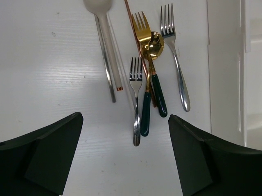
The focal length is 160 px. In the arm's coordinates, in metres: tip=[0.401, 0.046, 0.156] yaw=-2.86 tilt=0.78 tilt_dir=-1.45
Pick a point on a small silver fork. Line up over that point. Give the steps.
Small silver fork: pixel (136, 78)
Going straight down, the gripper lands at: (115, 99)
Error right in the picture ≈ 0.035 m
Error up in the picture ≈ 0.039 m
Picture right, in the arm's axes = (cos(yaw), sin(yaw)) = (cos(-2.86), sin(-2.86)) = (-0.961, -0.278)
Picture up, in the arm's axes = (-sin(yaw), cos(yaw)) = (0.278, -0.961)
Move = error right × picture right + error up × picture up = 0.035 × (-0.961, -0.278) + 0.039 × (0.278, -0.961) = (-0.023, -0.047) m
Goal = tip + move = (0.401, 0.046) + (-0.023, -0.047) = (0.378, -0.001) m
Distance to move = √((-0.023)² + (-0.047)²) = 0.052 m
Lined up before the move (within 0.02 m)? 0.052 ≥ 0.02, so no
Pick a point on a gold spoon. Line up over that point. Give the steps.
Gold spoon: pixel (152, 45)
Going straight down, the gripper lands at: (115, 99)
Error right in the picture ≈ 0.059 m
Error up in the picture ≈ 0.092 m
Picture right, in the arm's axes = (cos(yaw), sin(yaw)) = (cos(-2.86), sin(-2.86)) = (-0.961, -0.278)
Picture up, in the arm's axes = (-sin(yaw), cos(yaw)) = (0.278, -0.961)
Move = error right × picture right + error up × picture up = 0.059 × (-0.961, -0.278) + 0.092 × (0.278, -0.961) = (-0.031, -0.105) m
Goal = tip + move = (0.401, 0.046) + (-0.031, -0.105) = (0.370, -0.059) m
Distance to move = √((-0.031)² + (-0.105)²) = 0.109 m
Lined up before the move (within 0.02 m)? 0.109 ≥ 0.02, so no
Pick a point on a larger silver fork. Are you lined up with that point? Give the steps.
Larger silver fork: pixel (172, 45)
Going straight down, the gripper lands at: (115, 99)
Error right in the picture ≈ 0.100 m
Error up in the picture ≈ 0.097 m
Picture right, in the arm's axes = (cos(yaw), sin(yaw)) = (cos(-2.86), sin(-2.86)) = (-0.961, -0.278)
Picture up, in the arm's axes = (-sin(yaw), cos(yaw)) = (0.278, -0.961)
Move = error right × picture right + error up × picture up = 0.100 × (-0.961, -0.278) + 0.097 × (0.278, -0.961) = (-0.069, -0.121) m
Goal = tip + move = (0.401, 0.046) + (-0.069, -0.121) = (0.332, -0.075) m
Distance to move = √((-0.069)² + (-0.121)²) = 0.139 m
Lined up (within 0.02 m)? 0.139 ≥ 0.02, so no
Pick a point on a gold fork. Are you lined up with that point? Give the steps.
Gold fork: pixel (140, 30)
Going straight down, the gripper lands at: (115, 99)
Error right in the picture ≈ 0.041 m
Error up in the picture ≈ 0.115 m
Picture right, in the arm's axes = (cos(yaw), sin(yaw)) = (cos(-2.86), sin(-2.86)) = (-0.961, -0.278)
Picture up, in the arm's axes = (-sin(yaw), cos(yaw)) = (0.278, -0.961)
Move = error right × picture right + error up × picture up = 0.041 × (-0.961, -0.278) + 0.115 × (0.278, -0.961) = (-0.007, -0.122) m
Goal = tip + move = (0.401, 0.046) + (-0.007, -0.122) = (0.394, -0.076) m
Distance to move = √((-0.007)² + (-0.122)²) = 0.122 m
Lined up (within 0.02 m)? 0.122 ≥ 0.02, so no
